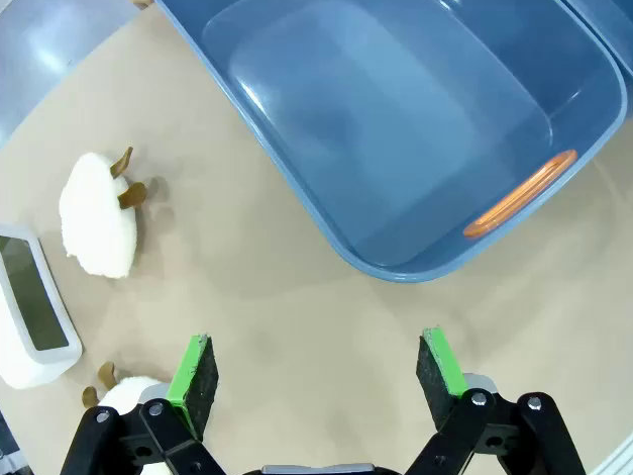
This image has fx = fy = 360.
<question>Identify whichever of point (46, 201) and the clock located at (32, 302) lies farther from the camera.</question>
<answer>point (46, 201)</answer>
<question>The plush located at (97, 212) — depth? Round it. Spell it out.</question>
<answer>twenty-six centimetres</answer>
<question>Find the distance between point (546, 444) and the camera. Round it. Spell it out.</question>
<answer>seven centimetres</answer>
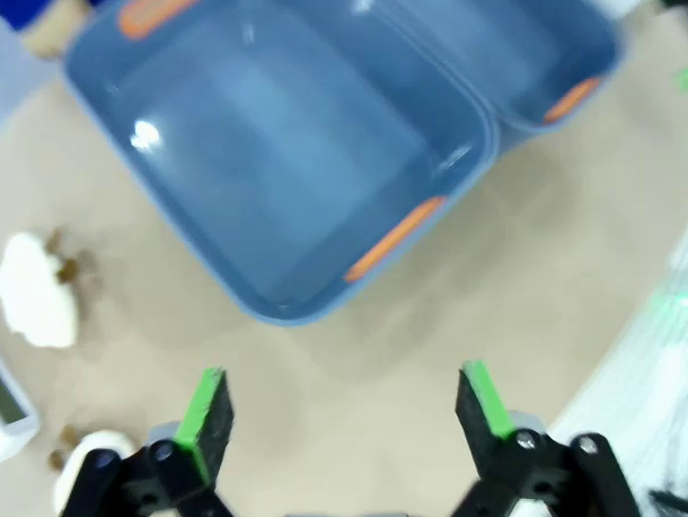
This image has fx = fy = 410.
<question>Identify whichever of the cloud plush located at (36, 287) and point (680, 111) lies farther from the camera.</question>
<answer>point (680, 111)</answer>
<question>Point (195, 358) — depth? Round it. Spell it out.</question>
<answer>thirty-one centimetres</answer>
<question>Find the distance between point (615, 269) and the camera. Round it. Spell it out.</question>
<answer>thirty-six centimetres</answer>
